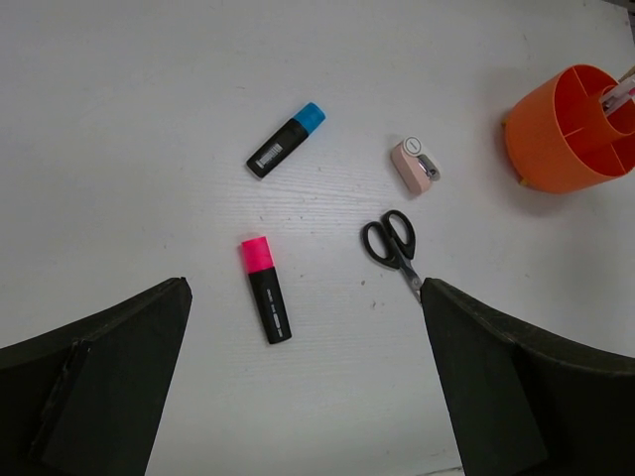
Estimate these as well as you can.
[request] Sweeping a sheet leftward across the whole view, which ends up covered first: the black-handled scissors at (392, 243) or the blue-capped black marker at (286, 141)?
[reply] the black-handled scissors
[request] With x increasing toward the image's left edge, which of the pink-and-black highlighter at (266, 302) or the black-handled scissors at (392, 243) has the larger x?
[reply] the pink-and-black highlighter
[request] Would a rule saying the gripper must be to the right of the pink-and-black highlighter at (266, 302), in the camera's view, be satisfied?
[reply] yes
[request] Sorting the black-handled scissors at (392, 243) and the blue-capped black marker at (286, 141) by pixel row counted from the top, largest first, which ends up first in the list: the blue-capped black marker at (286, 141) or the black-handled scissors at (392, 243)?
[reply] the black-handled scissors
